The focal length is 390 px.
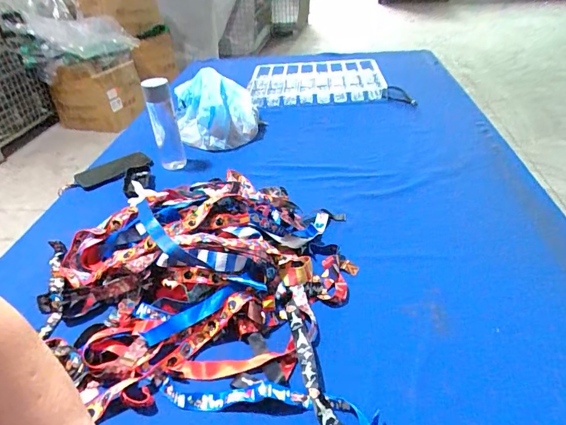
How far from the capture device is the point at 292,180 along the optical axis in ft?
2.802

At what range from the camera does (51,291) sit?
1.910ft

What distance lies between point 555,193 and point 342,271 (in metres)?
1.988

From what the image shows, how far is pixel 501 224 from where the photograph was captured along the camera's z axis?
680mm

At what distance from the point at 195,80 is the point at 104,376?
32.31 inches

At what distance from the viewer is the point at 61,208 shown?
2.889 feet

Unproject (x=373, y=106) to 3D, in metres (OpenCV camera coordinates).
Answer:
(0.276, -0.323, 1.184)

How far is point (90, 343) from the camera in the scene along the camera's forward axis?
49.6 centimetres

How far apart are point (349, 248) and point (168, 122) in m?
0.538

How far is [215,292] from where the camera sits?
0.525 meters

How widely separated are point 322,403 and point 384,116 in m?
0.868

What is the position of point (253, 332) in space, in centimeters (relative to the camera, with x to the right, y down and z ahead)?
(-3.9, 16.0, 51.9)

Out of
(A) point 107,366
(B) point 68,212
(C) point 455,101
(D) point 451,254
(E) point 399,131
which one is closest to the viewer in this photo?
(A) point 107,366

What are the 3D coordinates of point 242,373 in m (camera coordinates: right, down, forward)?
(-0.049, 0.197, 0.477)

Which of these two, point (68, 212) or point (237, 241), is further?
point (68, 212)

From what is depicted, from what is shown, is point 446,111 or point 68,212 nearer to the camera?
point 68,212

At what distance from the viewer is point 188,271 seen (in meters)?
0.526

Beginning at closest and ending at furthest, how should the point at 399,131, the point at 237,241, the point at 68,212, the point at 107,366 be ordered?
the point at 107,366, the point at 237,241, the point at 68,212, the point at 399,131

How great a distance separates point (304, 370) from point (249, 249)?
0.575 ft

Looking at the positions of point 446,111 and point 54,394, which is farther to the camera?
point 446,111

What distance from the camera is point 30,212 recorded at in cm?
222.1

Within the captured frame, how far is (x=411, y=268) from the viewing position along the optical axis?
618 mm

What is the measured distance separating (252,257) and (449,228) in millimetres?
369
